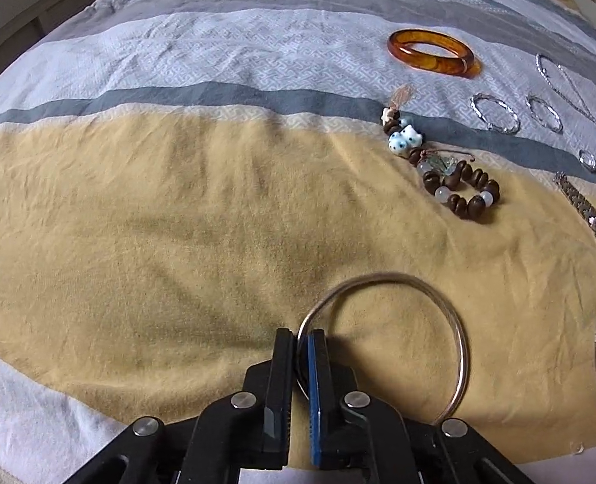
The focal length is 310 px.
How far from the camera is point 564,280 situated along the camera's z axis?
0.363 ft

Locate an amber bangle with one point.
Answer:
(433, 52)

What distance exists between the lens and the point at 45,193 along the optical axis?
0.471 ft

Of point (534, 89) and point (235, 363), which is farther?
point (534, 89)

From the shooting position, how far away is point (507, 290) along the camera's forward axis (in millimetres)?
114

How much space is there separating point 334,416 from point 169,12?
17.21 inches

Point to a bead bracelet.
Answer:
[466,191]

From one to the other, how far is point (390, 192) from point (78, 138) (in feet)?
0.644

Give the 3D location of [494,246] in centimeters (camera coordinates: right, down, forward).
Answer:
(9.0, 0.1, 12.4)

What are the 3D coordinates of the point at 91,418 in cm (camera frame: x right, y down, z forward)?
(-8.1, 6.8, 8.9)

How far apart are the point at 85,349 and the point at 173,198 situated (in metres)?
0.081

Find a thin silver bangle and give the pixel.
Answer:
(456, 323)

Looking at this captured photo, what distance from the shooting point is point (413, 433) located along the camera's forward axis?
0.067m

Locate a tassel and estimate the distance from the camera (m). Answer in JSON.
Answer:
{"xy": [402, 96], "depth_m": 0.177}

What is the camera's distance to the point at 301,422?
9.8 centimetres

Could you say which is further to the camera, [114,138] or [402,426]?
[114,138]

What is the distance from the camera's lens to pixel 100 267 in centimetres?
12.3

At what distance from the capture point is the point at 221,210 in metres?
0.136

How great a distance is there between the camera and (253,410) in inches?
2.88

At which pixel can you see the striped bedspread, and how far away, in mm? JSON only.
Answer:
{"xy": [170, 217], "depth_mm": 134}

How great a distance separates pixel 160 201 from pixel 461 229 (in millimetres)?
140
